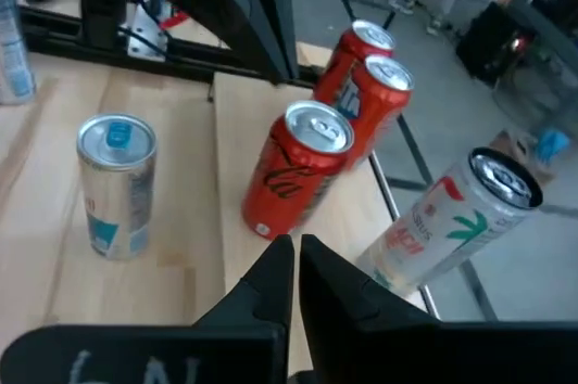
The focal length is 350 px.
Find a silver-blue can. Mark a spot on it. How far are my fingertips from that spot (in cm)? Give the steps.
Where the fingertips would meet: pixel (301, 251), depth ~ 10.9 cm
Silver-blue can: pixel (117, 186), depth ~ 24.2 cm
Ahead = object depth - fingertip depth = 24.2 - 10.9 = 13.3 cm
Right of the fingertips ~ -11.3 cm
Down from the fingertips ~ -2.2 cm
Distance = sqrt(ahead**2 + right**2 + down**2) = sqrt(13.3**2 + (-11.3)**2 + (-2.2)**2) = 17.6 cm
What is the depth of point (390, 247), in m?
0.292
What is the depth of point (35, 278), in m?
0.294
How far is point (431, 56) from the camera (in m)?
3.017
